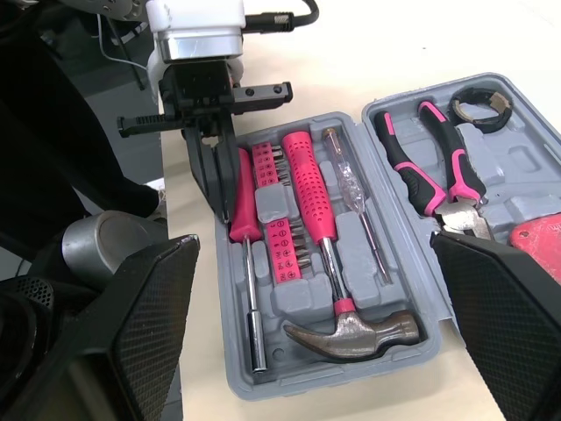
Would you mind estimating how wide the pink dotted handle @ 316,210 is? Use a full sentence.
The span of the pink dotted handle @ 316,210 from edge to edge is 2.1 centimeters.
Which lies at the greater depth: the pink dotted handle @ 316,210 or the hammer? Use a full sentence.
In terms of distance to the camera, between the pink dotted handle @ 316,210 and the hammer the larger belongs to the pink dotted handle.
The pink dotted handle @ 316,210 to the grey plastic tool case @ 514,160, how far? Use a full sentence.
The real-world distance between the pink dotted handle @ 316,210 and the grey plastic tool case @ 514,160 is approximately 14.5 centimeters.
